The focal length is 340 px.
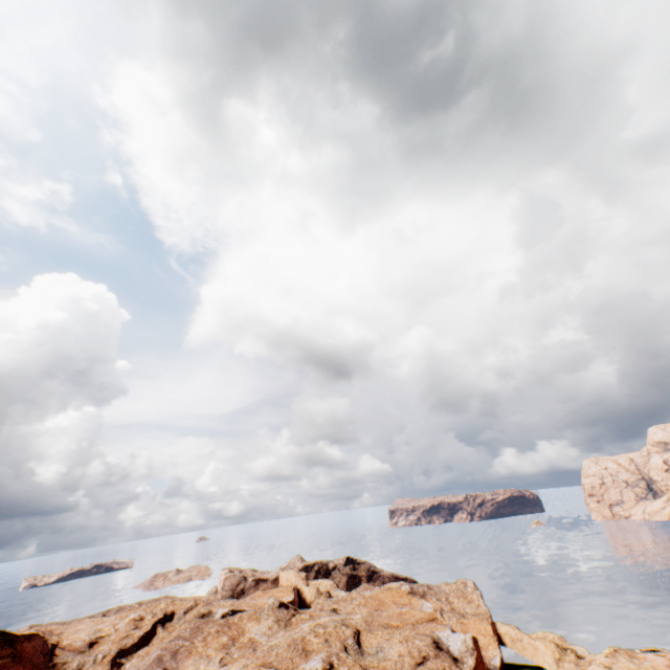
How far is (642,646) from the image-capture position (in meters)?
51.5

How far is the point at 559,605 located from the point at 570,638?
15.9 m

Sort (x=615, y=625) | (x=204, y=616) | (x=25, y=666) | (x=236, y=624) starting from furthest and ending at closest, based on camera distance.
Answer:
(x=615, y=625), (x=204, y=616), (x=236, y=624), (x=25, y=666)

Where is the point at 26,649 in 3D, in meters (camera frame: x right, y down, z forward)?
(-34.25, 34.95, 37.22)

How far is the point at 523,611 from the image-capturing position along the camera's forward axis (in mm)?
68812

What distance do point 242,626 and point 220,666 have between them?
11775 mm

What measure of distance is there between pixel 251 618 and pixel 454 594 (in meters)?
37.5

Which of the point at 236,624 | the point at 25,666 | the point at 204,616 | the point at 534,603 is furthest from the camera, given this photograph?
the point at 534,603

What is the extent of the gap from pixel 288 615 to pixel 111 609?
169ft

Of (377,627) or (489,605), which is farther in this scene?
(489,605)

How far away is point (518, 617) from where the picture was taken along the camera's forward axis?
6669cm

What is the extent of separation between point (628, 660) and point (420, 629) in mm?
18868

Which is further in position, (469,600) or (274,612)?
(469,600)

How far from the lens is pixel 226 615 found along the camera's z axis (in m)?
51.2

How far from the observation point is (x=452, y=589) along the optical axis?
64938 millimetres

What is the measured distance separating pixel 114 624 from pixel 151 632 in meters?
9.39

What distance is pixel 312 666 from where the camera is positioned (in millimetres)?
31609

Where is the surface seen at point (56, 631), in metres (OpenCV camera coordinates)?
(-45.91, 48.84, 55.12)

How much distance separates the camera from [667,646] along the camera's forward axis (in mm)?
50719

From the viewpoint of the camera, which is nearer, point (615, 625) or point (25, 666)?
point (25, 666)

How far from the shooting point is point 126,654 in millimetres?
47625

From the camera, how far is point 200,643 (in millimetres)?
42781

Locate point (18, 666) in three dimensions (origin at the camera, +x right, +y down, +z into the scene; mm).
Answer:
(-33765, 35328, 35719)
